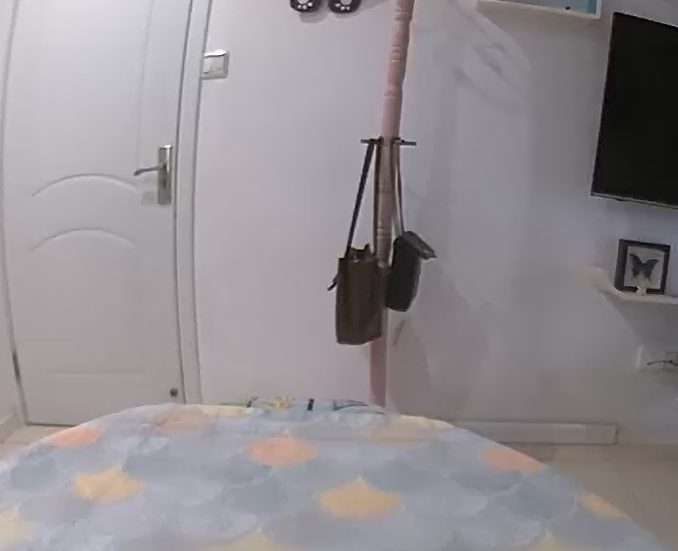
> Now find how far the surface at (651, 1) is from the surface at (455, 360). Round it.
5 feet.
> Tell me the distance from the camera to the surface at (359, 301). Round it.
5 feet.
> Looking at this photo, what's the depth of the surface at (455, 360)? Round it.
6 feet.
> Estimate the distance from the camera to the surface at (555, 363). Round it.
6 feet.
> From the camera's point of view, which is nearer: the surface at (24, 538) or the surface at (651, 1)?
The surface at (24, 538).
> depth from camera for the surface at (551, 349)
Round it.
6 feet.
